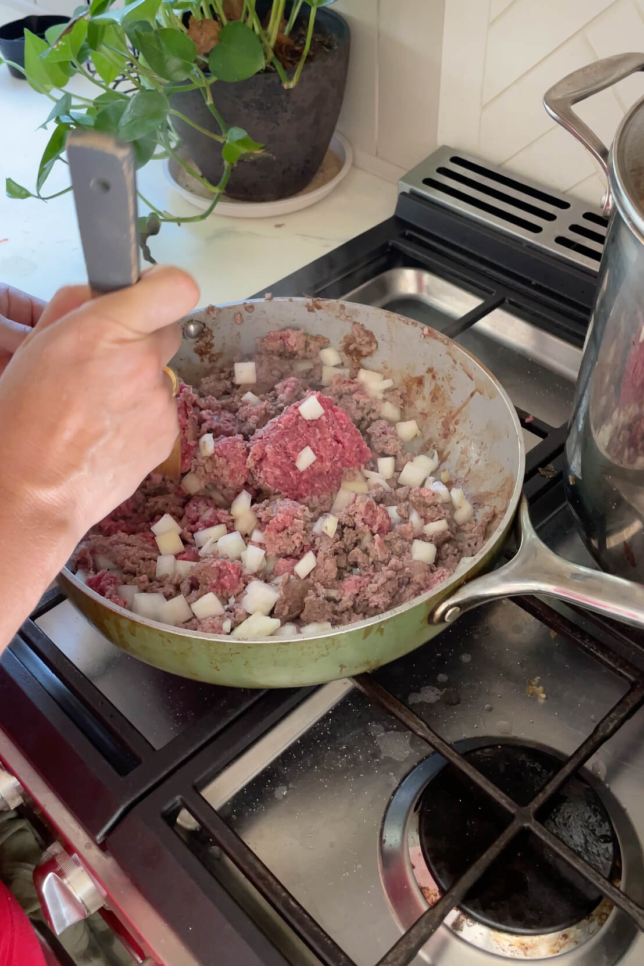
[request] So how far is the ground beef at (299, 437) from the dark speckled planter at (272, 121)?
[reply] 30.8cm
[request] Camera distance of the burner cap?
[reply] 66.3cm
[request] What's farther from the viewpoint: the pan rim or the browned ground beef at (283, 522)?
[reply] the browned ground beef
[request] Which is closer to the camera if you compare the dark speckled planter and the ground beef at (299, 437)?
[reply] the ground beef
